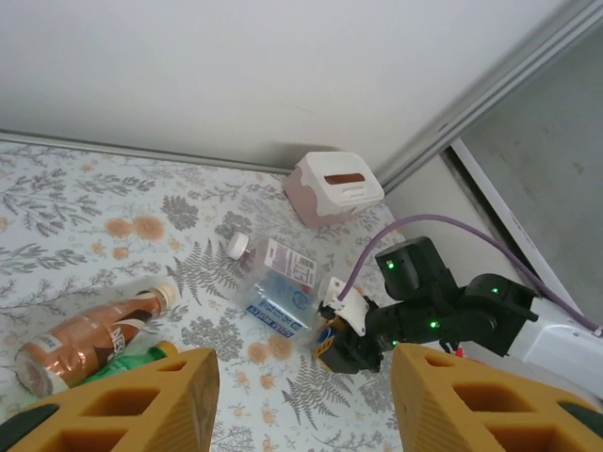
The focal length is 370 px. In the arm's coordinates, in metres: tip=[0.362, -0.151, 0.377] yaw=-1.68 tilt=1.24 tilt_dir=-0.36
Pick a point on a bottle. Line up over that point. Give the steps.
Bottle: pixel (59, 358)
Spot straight below the gripper: below the picture
Error right in the picture ≈ -0.052 m
Error up in the picture ≈ 0.090 m
Picture right, in the arm's axes = (cos(yaw), sin(yaw)) = (cos(-1.68), sin(-1.68)) = (-0.109, -0.994)
Picture up, in the arm's axes = (-sin(yaw), cos(yaw)) = (0.994, -0.109)
Move = error right * picture right + error up * picture up = -0.052 * (-0.109, -0.994) + 0.090 * (0.994, -0.109) = (0.095, 0.042) m
Target = tip + move = (0.362, -0.151) + (0.095, 0.042) = (0.457, -0.109) m
Length of the move = sqrt(0.095^2 + 0.042^2) = 0.104 m
Lined up before the move (within 0.02 m)? 0.104 >= 0.02, so no
